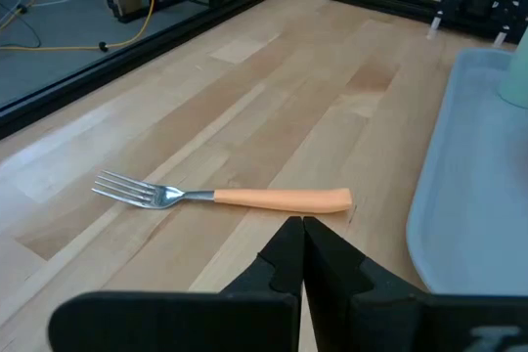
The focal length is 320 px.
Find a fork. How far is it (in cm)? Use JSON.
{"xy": [135, 192], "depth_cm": 25.1}
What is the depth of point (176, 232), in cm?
22.8
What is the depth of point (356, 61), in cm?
44.9
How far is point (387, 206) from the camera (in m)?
0.265
